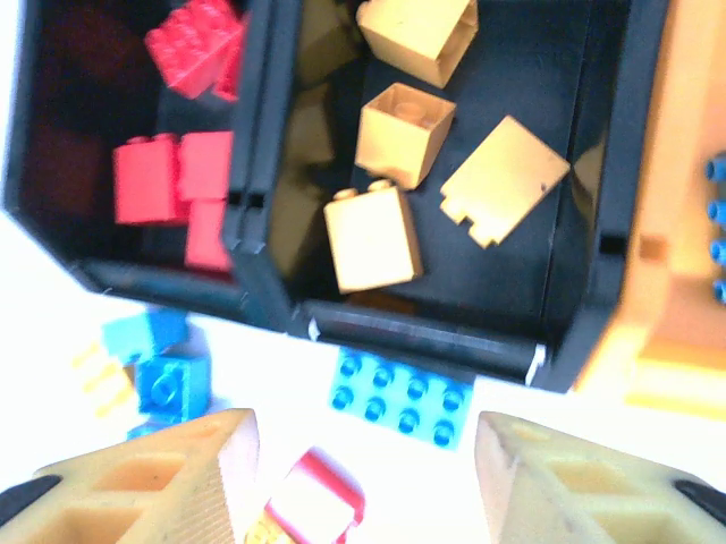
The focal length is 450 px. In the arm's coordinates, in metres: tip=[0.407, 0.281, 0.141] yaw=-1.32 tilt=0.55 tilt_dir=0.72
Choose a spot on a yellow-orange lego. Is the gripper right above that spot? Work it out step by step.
Yellow-orange lego: at (404, 127)
Going straight down, the gripper lands at: (426, 359)
Gap right in the picture ≈ -0.008 m
Gap up in the picture ≈ 0.096 m
Picture right, in the arm's axes = (cos(yaw), sin(yaw)) = (cos(-1.32), sin(-1.32)) = (0.248, -0.969)
Picture up, in the arm's axes = (-sin(yaw), cos(yaw)) = (0.969, 0.248)
Move = gap right * picture right + gap up * picture up = -0.008 * (0.248, -0.969) + 0.096 * (0.969, 0.248) = (0.091, 0.032) m
Target = tip + move = (0.407, 0.281) + (0.091, 0.032) = (0.498, 0.313) m
Distance to move = sqrt(0.091^2 + 0.032^2) = 0.096 m
Lined up (within 0.02 m)? 0.096 >= 0.02, so no
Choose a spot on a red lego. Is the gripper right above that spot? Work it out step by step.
Red lego: at (144, 163)
Going straight down, the gripper lands at: (426, 359)
Gap right in the picture ≈ -0.140 m
Gap up in the picture ≈ 0.090 m
Picture right, in the arm's axes = (cos(yaw), sin(yaw)) = (cos(-1.32), sin(-1.32)) = (0.248, -0.969)
Picture up, in the arm's axes = (-sin(yaw), cos(yaw)) = (0.969, 0.248)
Move = gap right * picture right + gap up * picture up = -0.140 * (0.248, -0.969) + 0.090 * (0.969, 0.248) = (0.052, 0.158) m
Target = tip + move = (0.407, 0.281) + (0.052, 0.158) = (0.459, 0.439) m
Distance to move = sqrt(0.052^2 + 0.158^2) = 0.166 m
Lined up (within 0.02 m)? 0.166 >= 0.02, so no
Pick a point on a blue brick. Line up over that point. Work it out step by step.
Blue brick: at (424, 405)
Going straight down, the gripper lands at: (426, 359)
Gap right in the picture ≈ -0.002 m
Gap up in the picture ≈ -0.023 m
Picture right, in the arm's axes = (cos(yaw), sin(yaw)) = (cos(-1.32), sin(-1.32)) = (0.248, -0.969)
Picture up, in the arm's axes = (-sin(yaw), cos(yaw)) = (0.969, 0.248)
Move = gap right * picture right + gap up * picture up = -0.002 * (0.248, -0.969) + (-0.023) * (0.969, 0.248) = (-0.023, -0.004) m
Target = tip + move = (0.407, 0.281) + (-0.023, -0.004) = (0.384, 0.277) m
Distance to move = sqrt((-0.023)^2 + (-0.004)^2) = 0.023 m
Already lined up (within 0.02 m)? 0.023 >= 0.02, so no
